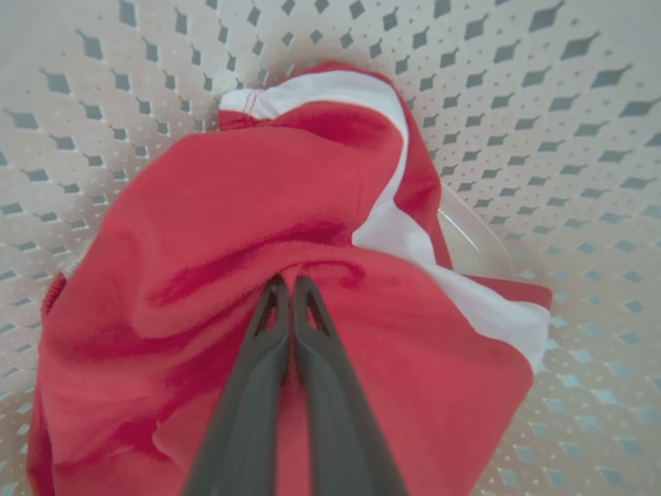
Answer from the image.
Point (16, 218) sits 9.9 centimetres from the camera.
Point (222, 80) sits 11.9 centimetres from the camera.
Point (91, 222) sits 13.3 centimetres from the camera.
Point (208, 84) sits 11.7 centimetres from the camera.
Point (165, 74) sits 10.4 centimetres from the camera.
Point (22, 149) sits 8.5 centimetres from the camera.
